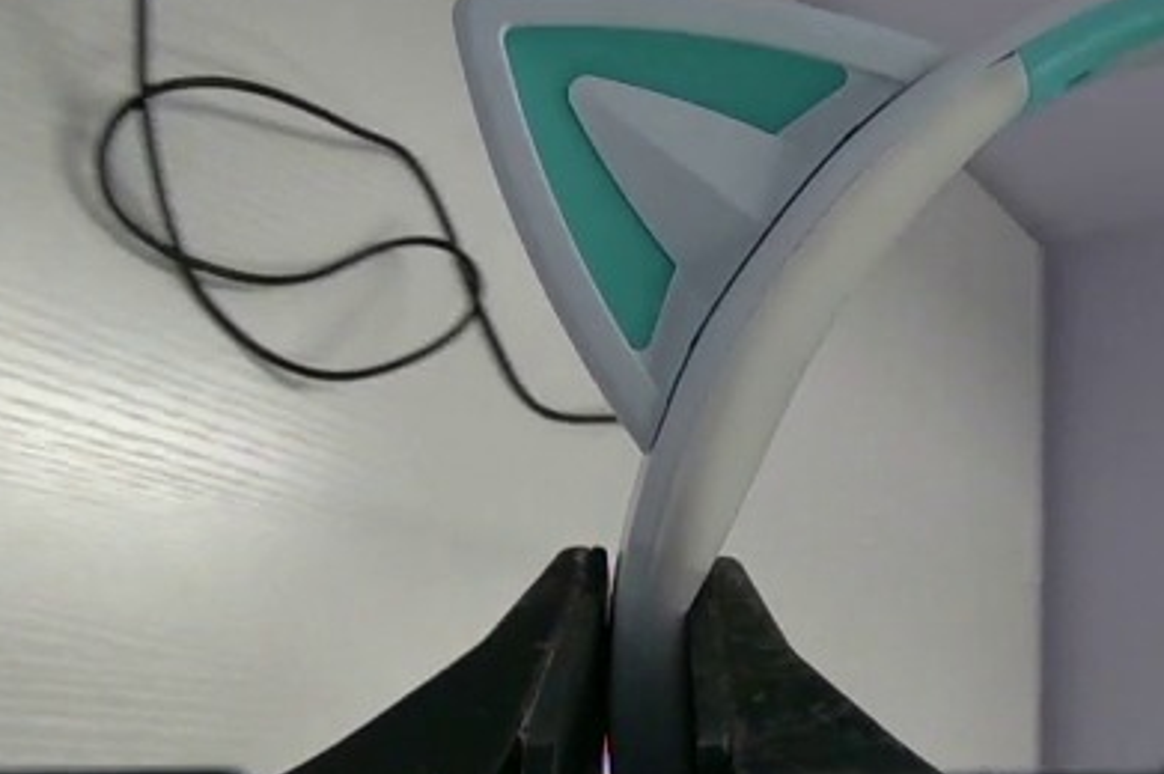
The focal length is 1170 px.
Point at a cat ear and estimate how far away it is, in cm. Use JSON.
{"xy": [659, 117], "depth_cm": 12.3}
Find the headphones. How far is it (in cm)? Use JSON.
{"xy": [710, 162], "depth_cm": 12.3}
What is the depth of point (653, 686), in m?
0.122
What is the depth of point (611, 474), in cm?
50.1
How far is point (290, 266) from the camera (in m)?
0.382
